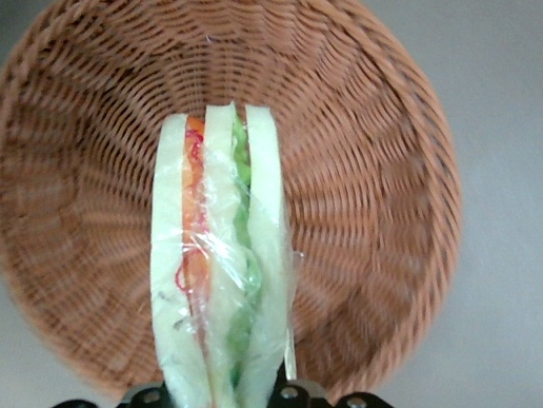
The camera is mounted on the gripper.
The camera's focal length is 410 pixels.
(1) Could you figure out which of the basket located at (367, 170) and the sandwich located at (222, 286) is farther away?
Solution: the basket
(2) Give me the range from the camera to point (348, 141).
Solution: ~0.267 meters
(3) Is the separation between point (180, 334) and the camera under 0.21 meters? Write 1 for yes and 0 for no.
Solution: 1
